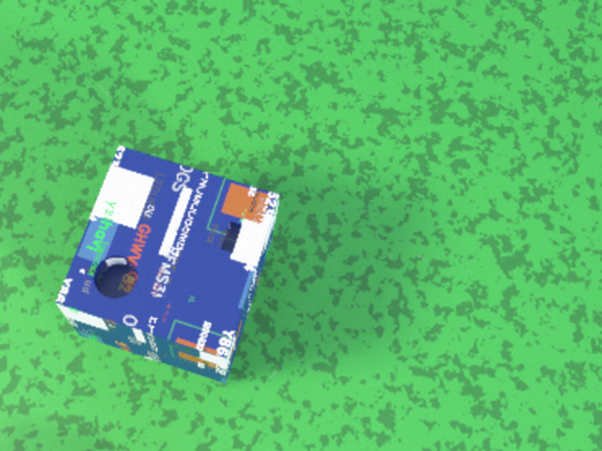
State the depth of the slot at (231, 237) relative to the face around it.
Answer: approx. 5 millimetres
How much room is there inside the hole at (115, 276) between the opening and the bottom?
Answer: approx. 13 millimetres
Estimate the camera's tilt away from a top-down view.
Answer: approx. 19 degrees
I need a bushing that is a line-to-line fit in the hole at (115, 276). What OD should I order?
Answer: approx. 18 millimetres
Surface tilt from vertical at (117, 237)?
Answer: approx. 90 degrees
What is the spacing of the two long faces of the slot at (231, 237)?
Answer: approx. 5 millimetres
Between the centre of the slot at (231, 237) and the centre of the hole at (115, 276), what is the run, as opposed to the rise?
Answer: approx. 51 millimetres
